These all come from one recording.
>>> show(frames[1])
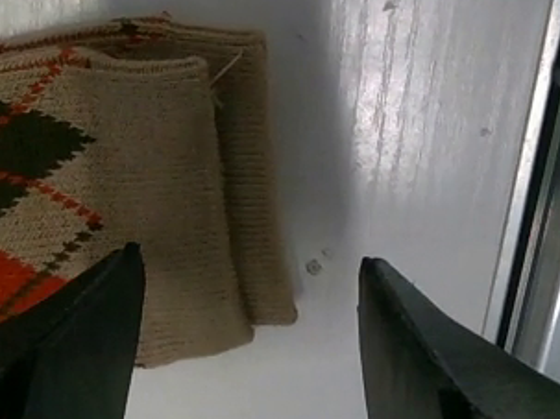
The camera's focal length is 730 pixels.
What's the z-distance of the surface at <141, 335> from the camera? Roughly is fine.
17 cm

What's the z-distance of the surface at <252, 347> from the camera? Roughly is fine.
18 cm

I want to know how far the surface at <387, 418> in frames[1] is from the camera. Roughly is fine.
11 cm

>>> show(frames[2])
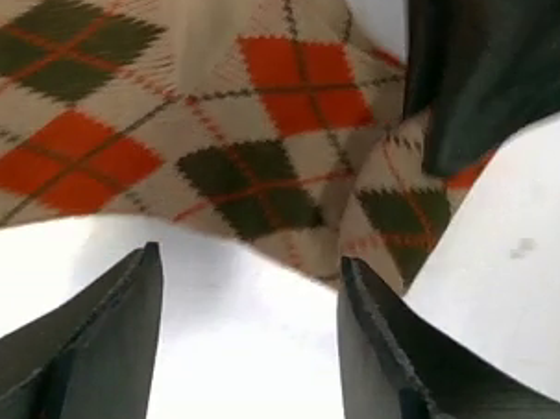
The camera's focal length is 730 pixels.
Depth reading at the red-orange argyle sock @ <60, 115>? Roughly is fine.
23 cm

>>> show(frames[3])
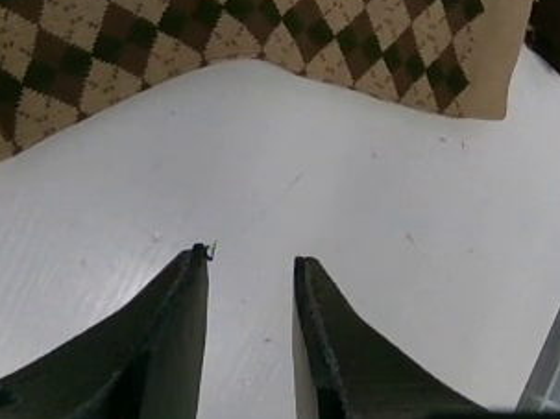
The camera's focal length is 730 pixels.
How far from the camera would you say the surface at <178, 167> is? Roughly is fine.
33 cm

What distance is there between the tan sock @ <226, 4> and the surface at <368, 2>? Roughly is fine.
8 cm

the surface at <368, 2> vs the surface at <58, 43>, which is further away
The surface at <368, 2>

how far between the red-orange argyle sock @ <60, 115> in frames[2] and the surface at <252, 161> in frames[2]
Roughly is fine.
6 cm

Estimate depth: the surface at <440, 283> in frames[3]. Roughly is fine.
40 cm

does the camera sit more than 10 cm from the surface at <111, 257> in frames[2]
Yes

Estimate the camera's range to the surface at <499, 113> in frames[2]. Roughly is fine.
20 cm

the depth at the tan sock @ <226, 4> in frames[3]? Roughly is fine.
32 cm

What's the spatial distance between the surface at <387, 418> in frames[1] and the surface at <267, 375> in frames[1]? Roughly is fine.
8 cm

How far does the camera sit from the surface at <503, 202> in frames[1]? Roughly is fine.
17 cm

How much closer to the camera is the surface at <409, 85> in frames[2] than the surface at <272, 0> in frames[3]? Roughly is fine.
12 cm

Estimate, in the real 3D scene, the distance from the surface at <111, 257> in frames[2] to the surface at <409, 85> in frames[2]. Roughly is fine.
11 cm

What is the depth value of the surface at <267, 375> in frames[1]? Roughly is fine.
19 cm

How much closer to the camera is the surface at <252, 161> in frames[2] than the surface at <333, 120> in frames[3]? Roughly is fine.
13 cm

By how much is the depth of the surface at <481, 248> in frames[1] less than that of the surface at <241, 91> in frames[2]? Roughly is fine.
6 cm

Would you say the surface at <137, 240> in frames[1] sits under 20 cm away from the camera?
Yes

